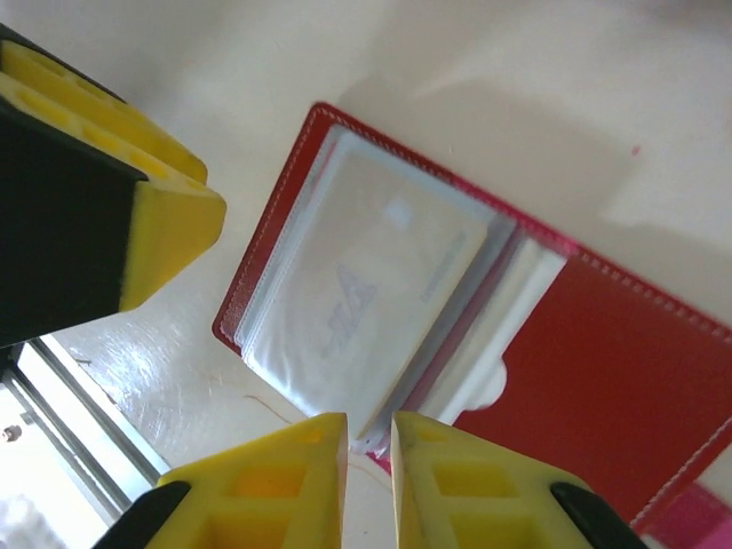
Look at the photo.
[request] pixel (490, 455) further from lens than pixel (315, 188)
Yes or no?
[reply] No
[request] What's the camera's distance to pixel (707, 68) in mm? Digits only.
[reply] 115
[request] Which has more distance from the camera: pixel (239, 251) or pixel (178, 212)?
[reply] pixel (239, 251)
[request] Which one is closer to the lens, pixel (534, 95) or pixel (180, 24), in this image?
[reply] pixel (534, 95)
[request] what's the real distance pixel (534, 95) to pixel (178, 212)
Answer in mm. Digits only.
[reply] 107
